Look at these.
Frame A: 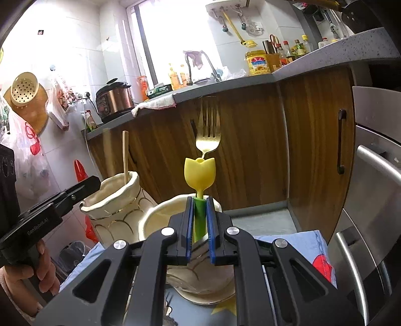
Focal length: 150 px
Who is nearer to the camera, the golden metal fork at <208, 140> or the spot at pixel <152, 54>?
golden metal fork at <208, 140>
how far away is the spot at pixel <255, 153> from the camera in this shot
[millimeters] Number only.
726
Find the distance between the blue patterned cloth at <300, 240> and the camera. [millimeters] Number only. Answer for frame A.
170
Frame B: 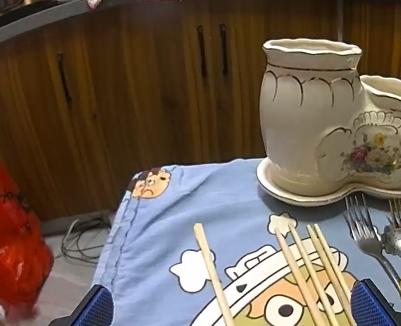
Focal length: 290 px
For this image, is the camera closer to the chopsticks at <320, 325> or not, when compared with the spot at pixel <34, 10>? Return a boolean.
true
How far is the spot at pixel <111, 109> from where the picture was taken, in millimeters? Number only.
838
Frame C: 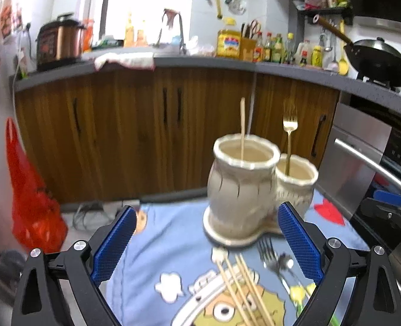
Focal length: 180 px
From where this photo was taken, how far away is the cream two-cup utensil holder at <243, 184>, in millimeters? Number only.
204
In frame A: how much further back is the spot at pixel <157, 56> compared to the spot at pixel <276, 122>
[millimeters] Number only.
552
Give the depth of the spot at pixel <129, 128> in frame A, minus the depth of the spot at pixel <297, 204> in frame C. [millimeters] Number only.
548
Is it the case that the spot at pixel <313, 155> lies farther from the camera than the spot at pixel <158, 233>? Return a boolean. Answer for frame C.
true
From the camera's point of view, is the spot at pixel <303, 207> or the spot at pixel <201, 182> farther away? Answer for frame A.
spot at pixel <303, 207>
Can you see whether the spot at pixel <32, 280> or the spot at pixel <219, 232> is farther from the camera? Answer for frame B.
spot at pixel <32, 280>
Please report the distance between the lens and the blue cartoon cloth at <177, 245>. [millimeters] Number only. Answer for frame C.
263
